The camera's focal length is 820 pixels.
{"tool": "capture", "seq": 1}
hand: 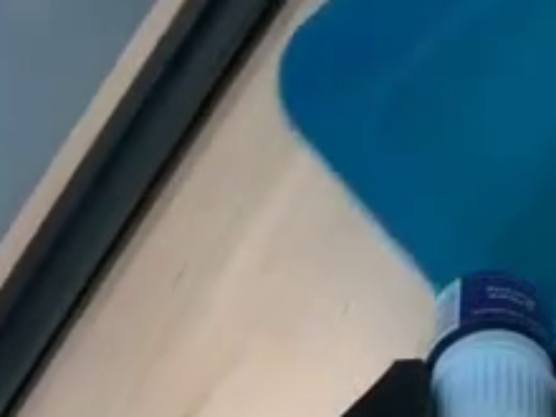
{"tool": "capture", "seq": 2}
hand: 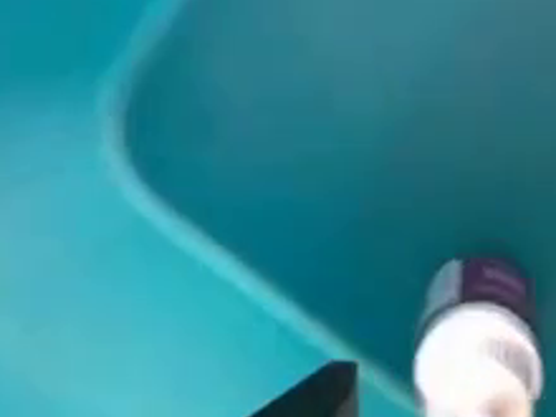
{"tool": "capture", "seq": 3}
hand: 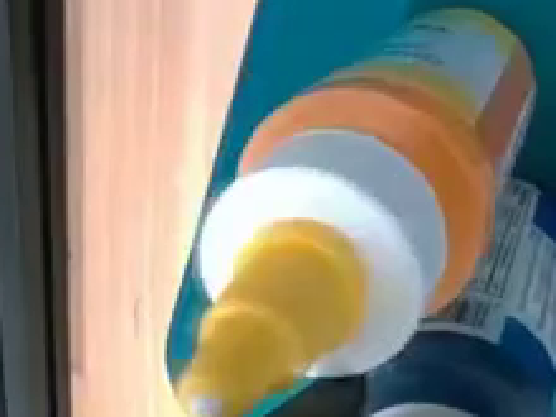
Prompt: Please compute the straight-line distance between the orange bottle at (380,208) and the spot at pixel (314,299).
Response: ~13 millimeters.

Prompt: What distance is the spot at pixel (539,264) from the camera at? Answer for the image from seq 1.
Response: ~253 millimeters.

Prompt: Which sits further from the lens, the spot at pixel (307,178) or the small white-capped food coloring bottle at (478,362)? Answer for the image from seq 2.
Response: The spot at pixel (307,178).

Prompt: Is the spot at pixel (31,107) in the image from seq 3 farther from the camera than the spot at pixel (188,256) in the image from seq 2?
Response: Yes.

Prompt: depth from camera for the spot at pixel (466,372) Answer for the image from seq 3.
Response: ~114 millimeters.

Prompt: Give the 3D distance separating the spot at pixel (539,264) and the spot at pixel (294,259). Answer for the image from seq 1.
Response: ~81 millimeters.

